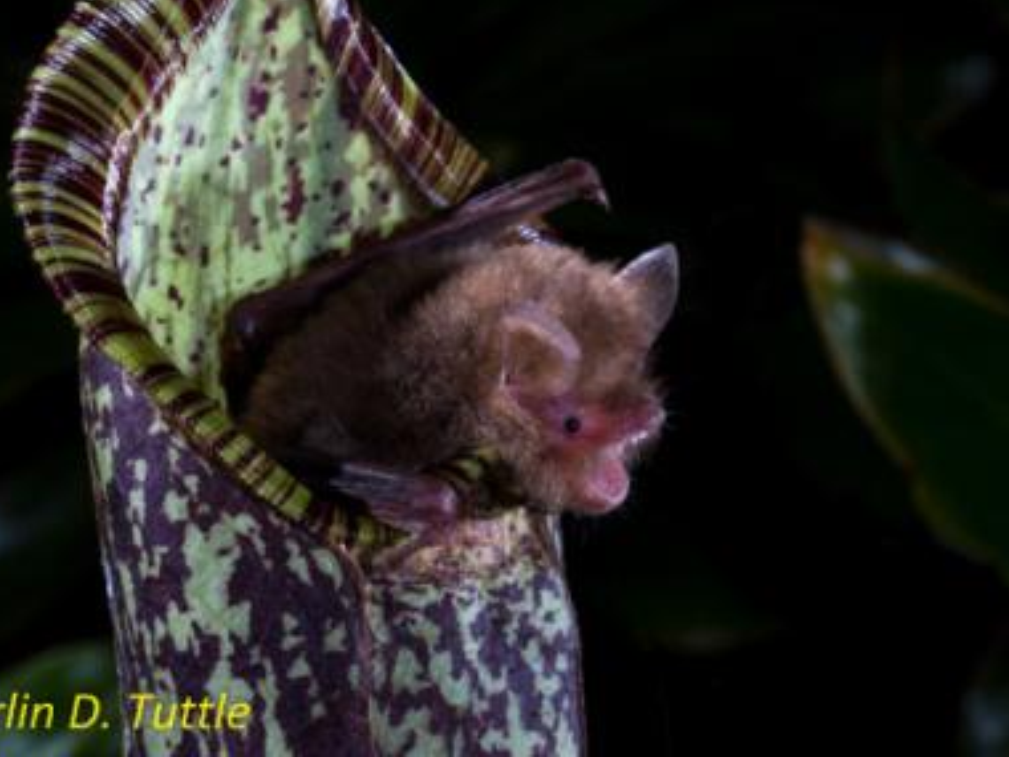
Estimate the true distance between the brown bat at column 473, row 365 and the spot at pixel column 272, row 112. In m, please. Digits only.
0.031
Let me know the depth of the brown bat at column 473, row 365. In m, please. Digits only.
0.242
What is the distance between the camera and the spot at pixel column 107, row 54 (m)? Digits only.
0.228
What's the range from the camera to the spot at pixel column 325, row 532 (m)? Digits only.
0.225
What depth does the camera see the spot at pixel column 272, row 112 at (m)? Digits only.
0.251
